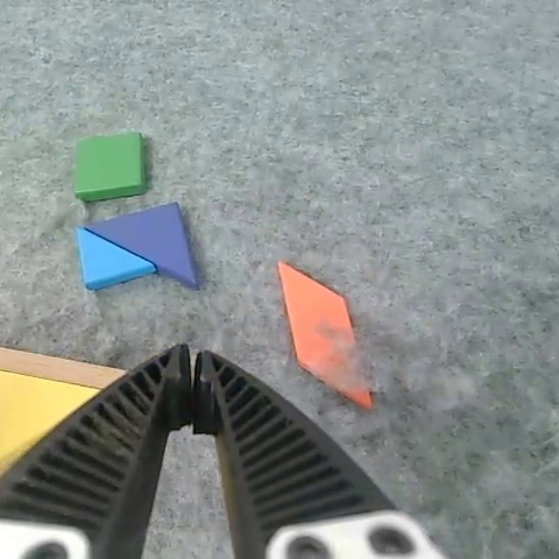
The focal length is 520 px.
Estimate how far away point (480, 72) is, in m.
0.29
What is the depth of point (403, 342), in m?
0.23
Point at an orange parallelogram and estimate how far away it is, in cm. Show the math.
Pixel: (319, 328)
Endpoints: (293, 343), (353, 327)
Apparent span = sqrt((353 - 293)**2 + (343 - 327)**2) = 62 px
Actual span ~ 2.7 cm
Depth = focal length * actual span / apparent span = 520 * 2.7 / 62 = 22.6 cm
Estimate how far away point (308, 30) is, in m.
0.32
